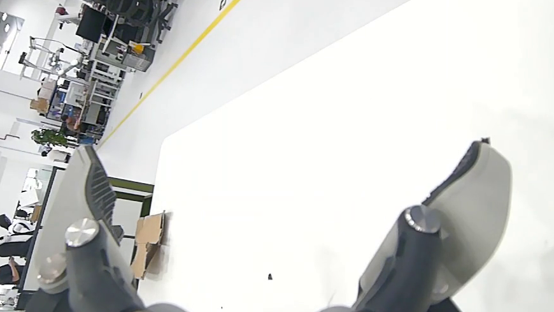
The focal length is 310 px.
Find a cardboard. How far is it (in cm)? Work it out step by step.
Pixel: (149, 227)
Endpoints: (142, 278), (152, 215)
Span in the image = √((152 - 142)² + (278 - 215)²) = 64 px
True span ≈ 14.8 cm
Depth = focal length × true span / span in the image = 310 × 14.8 / 64 = 71.7 cm
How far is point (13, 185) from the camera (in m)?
5.121
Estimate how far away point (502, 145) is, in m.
0.208
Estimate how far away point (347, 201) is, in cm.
31.2
